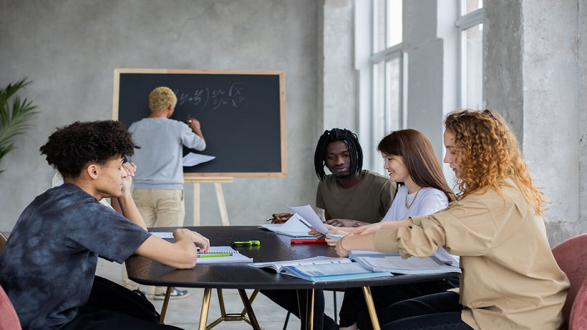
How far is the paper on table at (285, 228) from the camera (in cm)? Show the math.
Endpoints: (259, 225), (310, 225)
Physical size ≈ 23.9 cm
Size in pixels = 310 - 259 = 51 px
Focal length ≈ 600 px
Distance = focal length · physical size / size in pixels = 600 · 23.9 / 51 = 281.2 cm
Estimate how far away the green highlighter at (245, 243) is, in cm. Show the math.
Endpoints: (231, 244), (260, 243)
Physical size ≈ 11.6 cm
Size in pixels = √((260 - 231)² + (244 - 243)²) = 29 px
Distance = focal length · physical size / size in pixels = 600 · 11.6 / 29 = 240.0 cm
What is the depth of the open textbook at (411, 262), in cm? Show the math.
Endpoints: (354, 260), (458, 266)
Physical size ≈ 33.3 cm
Size in pixels = √((458 - 354)² + (266 - 260)²) = 104 px
Distance = focal length · physical size / size in pixels = 600 · 33.3 / 104 = 192.1 cm
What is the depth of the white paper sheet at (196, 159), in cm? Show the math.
Endpoints: (182, 166), (215, 156)
Physical size ≈ 27.0 cm
Size in pixels = √((215 - 182)² + (166 - 156)²) = 34 px
Distance = focal length · physical size / size in pixels = 600 · 27.0 / 34 = 476.5 cm
